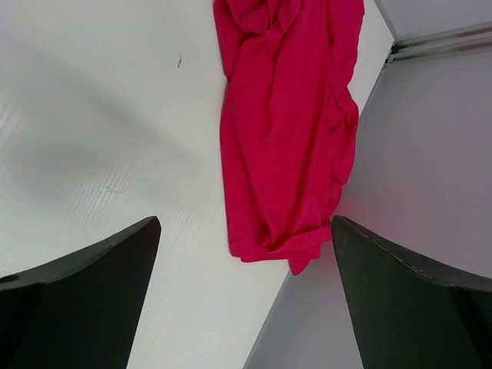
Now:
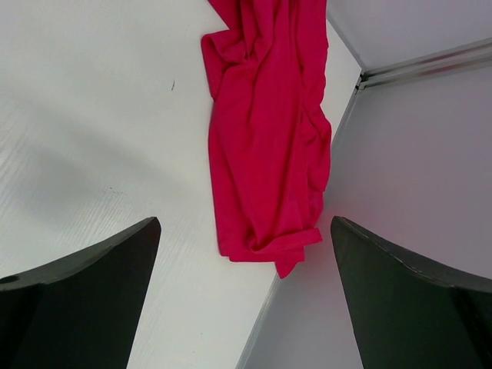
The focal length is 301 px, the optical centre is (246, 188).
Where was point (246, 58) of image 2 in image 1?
[268, 27]
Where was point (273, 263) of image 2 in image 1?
[286, 260]
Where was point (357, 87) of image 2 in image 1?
[386, 60]
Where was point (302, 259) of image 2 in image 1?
[317, 256]
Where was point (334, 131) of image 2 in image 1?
[360, 114]
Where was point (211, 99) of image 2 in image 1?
[225, 78]
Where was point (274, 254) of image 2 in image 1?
[288, 252]
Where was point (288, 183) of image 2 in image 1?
[309, 177]
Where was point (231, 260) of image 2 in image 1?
[242, 260]
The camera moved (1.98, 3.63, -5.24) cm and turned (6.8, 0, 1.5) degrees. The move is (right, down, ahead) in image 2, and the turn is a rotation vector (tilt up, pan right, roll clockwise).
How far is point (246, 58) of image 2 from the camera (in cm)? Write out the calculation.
In image 1: (268, 27)
Lens distortion: small
Corrected for the turn = (268, 27) rotated by (-6.8, 0, -1.5) degrees = (263, 70)
Parallax in x = 263 - 246 = 17 px
Pixels from centre = 263 - 246 = 17 px
Depth = (focal length × move right - pixels from centre × move ahead) / parallax = (301 × 1.98 - 17 × (-5.24)) / 17 = (595.98 - (-89.08)) / 17 = 685.06 / 17 = 40.3 cm
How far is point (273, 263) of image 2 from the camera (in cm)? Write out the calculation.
In image 1: (286, 260)
Lens distortion: small
Corrected for the turn = (286, 260) rotated by (-6.8, 0, -1.5) degrees = (290, 298)
Parallax in y = 298 - 263 = 35 px
Pixels from centre = 298 - 188 = 110 px
Depth = (focal length × move down - pixels from centre × move ahead) / parallax = (301 × 3.63 - 110 × (-5.24)) / 35 = (1092.63 - (-576.4)) / 35 = 1669.03 / 35 = 47.7 cm
